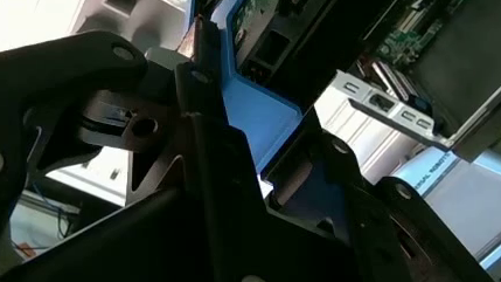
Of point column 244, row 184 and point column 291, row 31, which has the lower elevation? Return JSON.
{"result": "point column 291, row 31"}
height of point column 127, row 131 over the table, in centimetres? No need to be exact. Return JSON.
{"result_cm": 39}
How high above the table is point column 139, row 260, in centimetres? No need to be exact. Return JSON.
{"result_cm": 43}
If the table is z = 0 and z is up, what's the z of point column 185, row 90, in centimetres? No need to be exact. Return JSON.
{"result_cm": 38}
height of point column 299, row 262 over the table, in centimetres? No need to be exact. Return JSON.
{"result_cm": 42}
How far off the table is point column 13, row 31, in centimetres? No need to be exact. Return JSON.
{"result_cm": 0}
